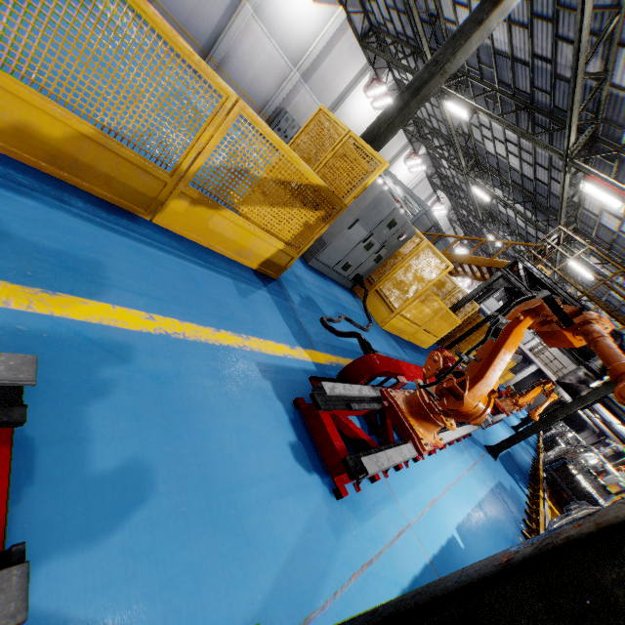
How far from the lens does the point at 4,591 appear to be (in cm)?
79

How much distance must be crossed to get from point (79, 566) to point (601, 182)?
51.1 ft

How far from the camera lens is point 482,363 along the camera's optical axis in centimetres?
312

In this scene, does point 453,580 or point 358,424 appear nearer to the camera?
point 453,580

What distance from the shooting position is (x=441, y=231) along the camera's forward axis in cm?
2186

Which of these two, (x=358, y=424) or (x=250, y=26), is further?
(x=250, y=26)

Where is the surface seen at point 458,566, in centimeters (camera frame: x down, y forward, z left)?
(256, 315, -147)

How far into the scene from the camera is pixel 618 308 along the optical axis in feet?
67.7

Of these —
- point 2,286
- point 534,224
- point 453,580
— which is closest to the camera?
point 453,580

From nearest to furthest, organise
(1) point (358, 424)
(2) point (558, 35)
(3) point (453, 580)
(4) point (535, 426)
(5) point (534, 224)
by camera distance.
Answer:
1. (3) point (453, 580)
2. (1) point (358, 424)
3. (4) point (535, 426)
4. (2) point (558, 35)
5. (5) point (534, 224)

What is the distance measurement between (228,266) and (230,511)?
2782 mm

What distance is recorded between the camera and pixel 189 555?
1.50 meters

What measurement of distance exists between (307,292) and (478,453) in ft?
16.7

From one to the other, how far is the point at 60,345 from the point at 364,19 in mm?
24933

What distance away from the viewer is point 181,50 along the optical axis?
94.2 inches

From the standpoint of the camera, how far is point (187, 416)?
6.58ft

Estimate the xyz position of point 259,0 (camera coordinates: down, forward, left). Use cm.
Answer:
(-1587, 1590, 271)

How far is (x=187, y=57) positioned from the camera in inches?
96.0

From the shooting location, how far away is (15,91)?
216 centimetres

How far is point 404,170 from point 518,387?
27.0 m

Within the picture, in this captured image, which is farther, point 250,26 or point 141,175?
point 250,26

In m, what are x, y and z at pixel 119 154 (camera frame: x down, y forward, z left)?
(-1.37, 2.71, 1.67)

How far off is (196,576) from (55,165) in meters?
3.13
